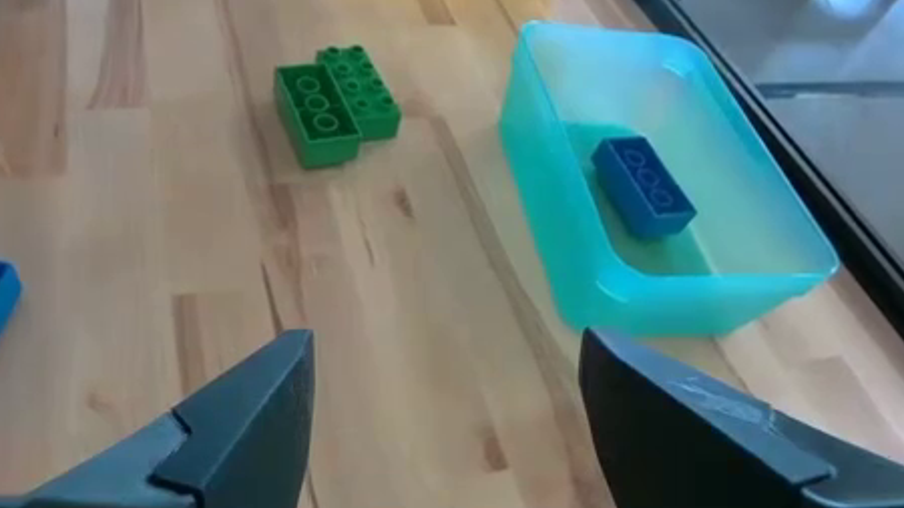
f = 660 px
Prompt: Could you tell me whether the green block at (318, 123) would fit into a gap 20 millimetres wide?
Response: No.

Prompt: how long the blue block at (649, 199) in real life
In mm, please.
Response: 69

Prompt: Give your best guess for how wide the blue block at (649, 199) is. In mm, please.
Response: 38

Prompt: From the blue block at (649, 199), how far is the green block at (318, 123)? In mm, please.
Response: 193

